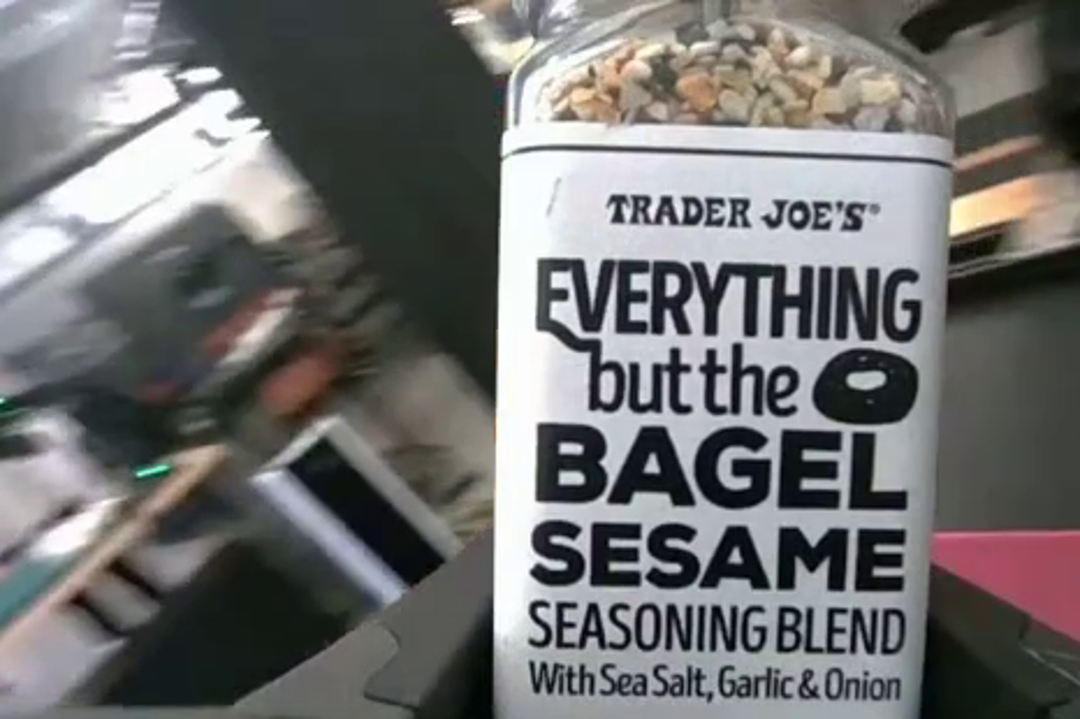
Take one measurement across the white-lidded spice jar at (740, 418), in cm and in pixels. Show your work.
Physical size ≈ 4.0 cm
Edges: (496, 414), (936, 422)
Size in pixels = √((936 - 496)² + (422 - 414)²) = 440 px
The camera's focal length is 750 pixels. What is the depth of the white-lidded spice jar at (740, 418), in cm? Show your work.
Depth = focal length · physical size / size in pixels = 750 · 4.0 / 440 = 6.8 cm
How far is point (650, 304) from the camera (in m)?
0.066
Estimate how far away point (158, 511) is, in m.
2.523
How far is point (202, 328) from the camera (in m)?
2.982
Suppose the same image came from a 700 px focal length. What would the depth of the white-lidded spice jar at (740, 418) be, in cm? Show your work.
Depth = focal length · physical size / size in pixels = 700 · 4.0 / 440 = 6.4 cm
